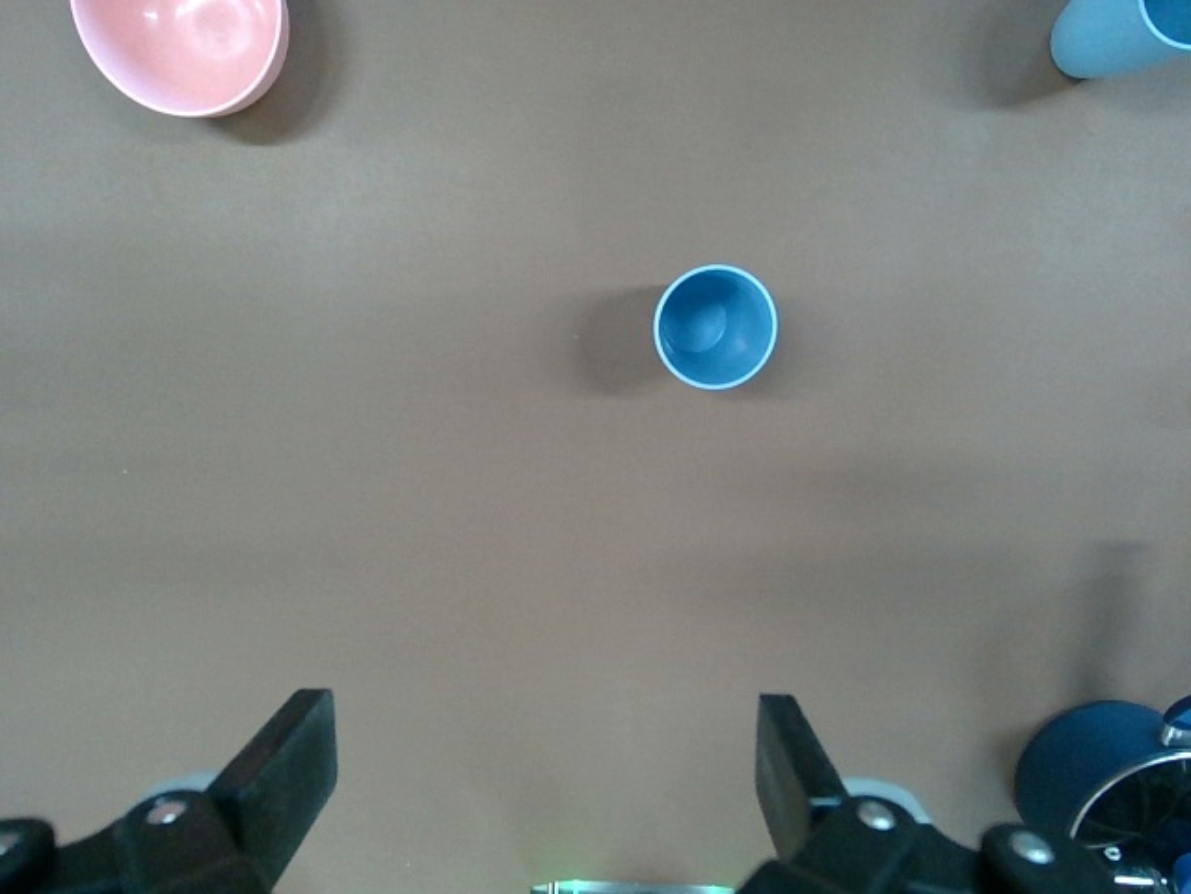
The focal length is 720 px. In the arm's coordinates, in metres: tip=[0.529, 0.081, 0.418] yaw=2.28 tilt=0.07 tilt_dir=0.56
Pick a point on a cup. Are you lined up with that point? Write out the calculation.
Cup: pixel (717, 315)
Spot straight below the gripper: (587, 425)
Offset right in the picture ≈ 0.100 m
Offset up in the picture ≈ 0.086 m
Picture right, in the arm's axes = (cos(yaw), sin(yaw)) = (cos(2.28), sin(2.28)) = (-0.651, 0.759)
Picture up, in the arm's axes = (-sin(yaw), cos(yaw)) = (-0.759, -0.651)
Move = offset right * picture right + offset up * picture up = 0.100 * (-0.651, 0.759) + 0.086 * (-0.759, -0.651) = (-0.130, 0.020) m
Target = tip + move = (0.529, 0.081) + (-0.130, 0.020) = (0.399, 0.101) m
Distance to move = sqrt((-0.130)^2 + 0.020^2) = 0.132 m
Lined up (within 0.02 m)? 0.132 >= 0.02, so no
